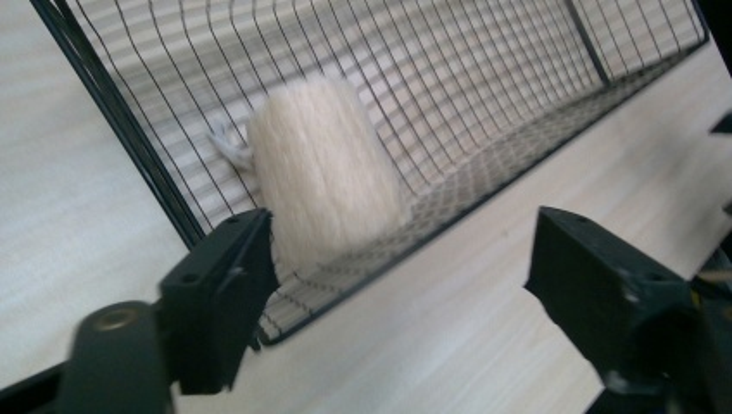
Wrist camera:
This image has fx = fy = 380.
is the pale loofah roll thinner than 4 cm across
Answer yes or no. No
What depth would a depth sensor at the camera report for the pale loofah roll (centimeters)? No need to be exact. Number only. 15
